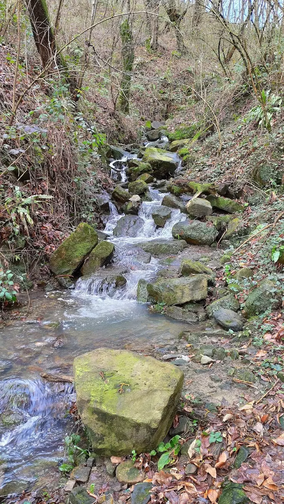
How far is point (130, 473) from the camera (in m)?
2.475
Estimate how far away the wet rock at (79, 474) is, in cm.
263.5
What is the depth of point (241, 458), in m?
2.225
